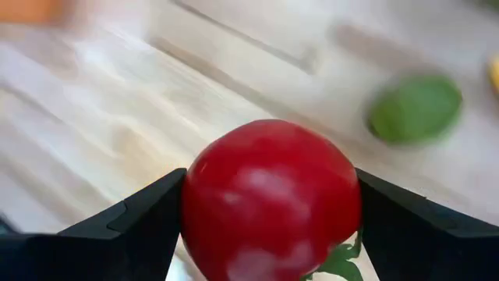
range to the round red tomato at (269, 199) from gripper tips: 3.7 cm
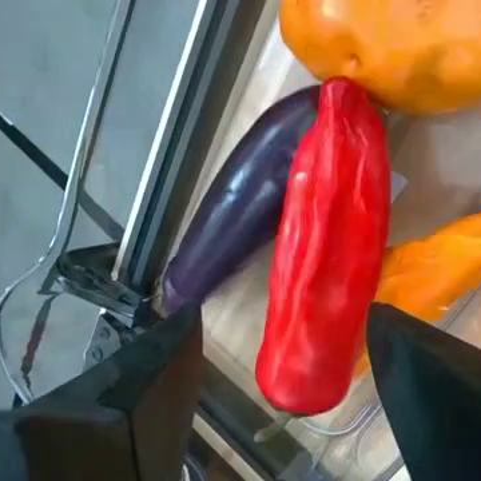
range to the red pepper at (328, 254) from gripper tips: 4.7 cm
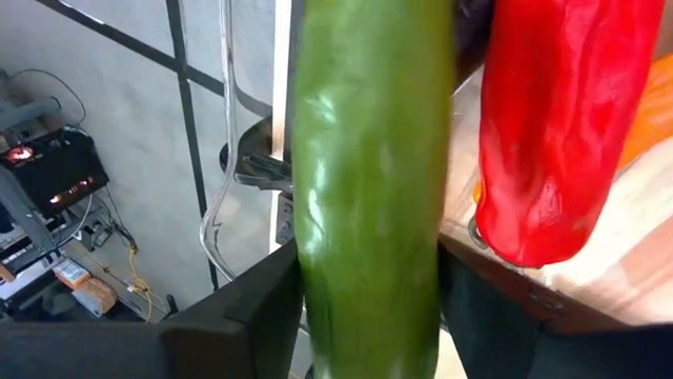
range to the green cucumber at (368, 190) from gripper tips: 3.6 cm
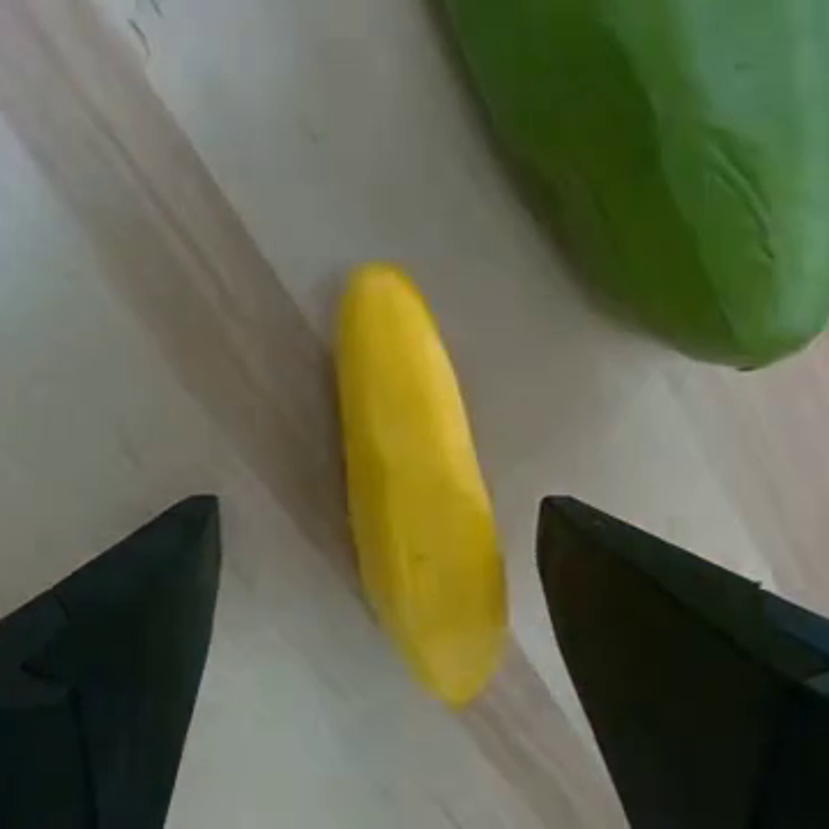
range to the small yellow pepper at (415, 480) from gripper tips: 1.3 cm
